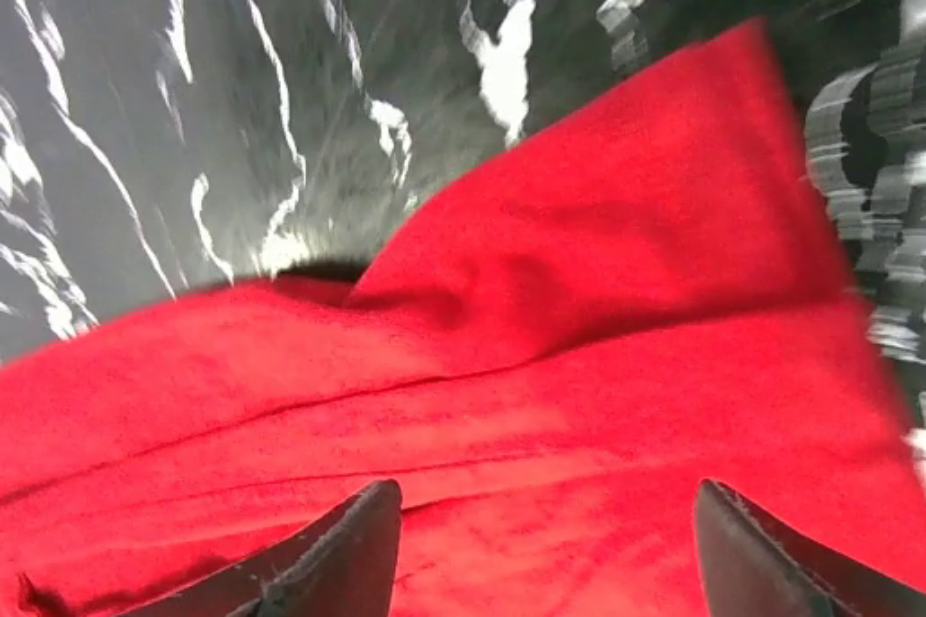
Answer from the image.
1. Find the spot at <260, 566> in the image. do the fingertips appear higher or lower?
Higher.
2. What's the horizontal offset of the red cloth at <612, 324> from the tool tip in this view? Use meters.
0.019 m to the right.
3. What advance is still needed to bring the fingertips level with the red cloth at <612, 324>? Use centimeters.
About 6.5 cm.
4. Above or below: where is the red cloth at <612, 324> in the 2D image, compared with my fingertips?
Above.
